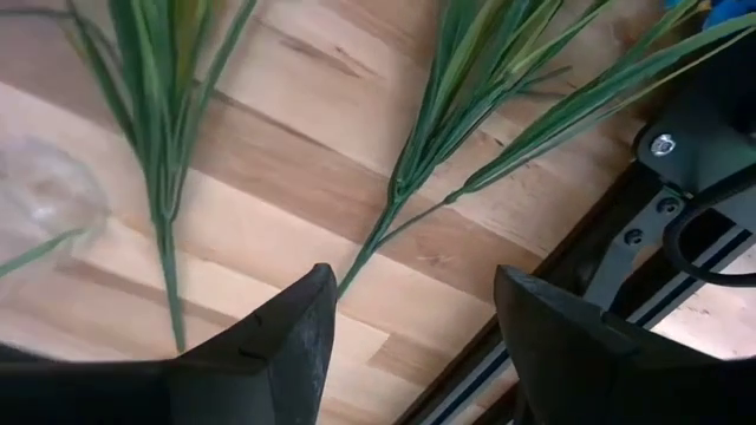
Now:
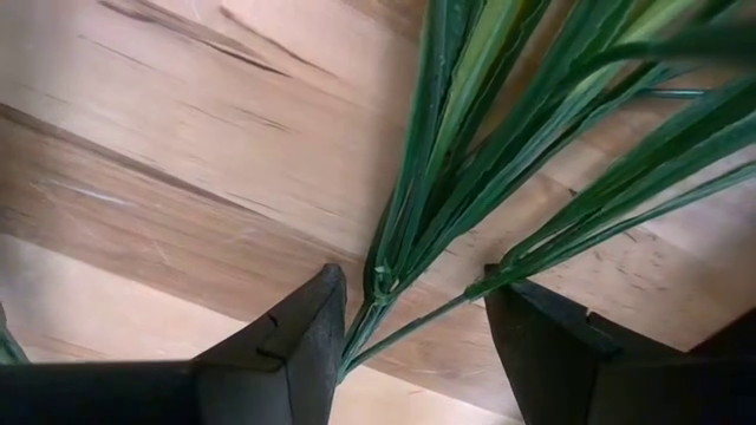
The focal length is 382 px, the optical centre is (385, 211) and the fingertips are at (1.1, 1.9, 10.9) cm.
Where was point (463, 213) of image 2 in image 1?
[443, 148]
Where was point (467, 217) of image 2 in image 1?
[444, 150]
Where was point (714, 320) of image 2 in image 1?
[573, 216]
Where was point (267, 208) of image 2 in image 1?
[341, 148]
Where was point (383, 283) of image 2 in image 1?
[399, 189]
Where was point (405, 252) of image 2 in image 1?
[413, 169]
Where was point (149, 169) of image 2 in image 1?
[281, 124]
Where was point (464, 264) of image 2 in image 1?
[443, 183]
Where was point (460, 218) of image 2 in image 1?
[441, 151]
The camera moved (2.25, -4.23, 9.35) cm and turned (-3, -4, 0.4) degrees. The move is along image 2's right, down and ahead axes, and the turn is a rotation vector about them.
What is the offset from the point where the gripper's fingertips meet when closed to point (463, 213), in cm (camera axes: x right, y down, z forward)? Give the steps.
Same point in image 1: (443, 148)
Lens distortion: small
Without the rotation = (443, 148) rotated by (3, 4, -0.4) degrees = (471, 126)
Disparity in y = 126 - 213 = -87 px
Pixels from centre = 126 - 211 = -85 px
Depth = (focal length · move down - pixels from centre · move ahead) / disparity = (382 · (-4.23) - (-85) · 9.35) / (-87) = (-1615.86 - (-794.75)) / (-87) = -821.11 / (-87) = 9.4 cm
Right of the camera = (x - centre x) · depth / focal length = (463 - 385) · 9.4 / 382 = 1.9 cm
Down from the camera = (y - centre y) · depth / focal length = (213 - 211) · 9.4 / 382 = 0.0 cm
From the fingertips = (right, down, depth) - fingertips = (1.9, 0.0, 9.4) - (1.1, 1.9, 10.9) = (0.8, -1.9, -1.5) cm
Between the fingers? no
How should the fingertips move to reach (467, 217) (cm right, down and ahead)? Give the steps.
Same point in image 1: (444, 150)
Lens distortion: small
Without the rotation = (444, 150) rotated by (3, 4, -0.4) degrees = (472, 128)
Disparity in y = 128 - 217 = -89 px
Pixels from centre = 128 - 211 = -83 px
Depth = (focal length · move down - pixels from centre · move ahead) / disparity = (382 · (-4.23) - (-83) · 9.35) / (-89) = (-1615.86 - (-776.05)) / (-89) = -839.81 / (-89) = 9.4 cm
Right of the camera = (x - centre x) · depth / focal length = (467 - 385) · 9.4 / 382 = 2.0 cm
Down from the camera = (y - centre y) · depth / focal length = (217 - 211) · 9.4 / 382 = 0.1 cm
From the fingertips = (right, down, depth) - fingertips = (2.0, 0.1, 9.4) - (1.1, 1.9, 10.9) = (0.9, -1.8, -1.5) cm
Between the fingers? no
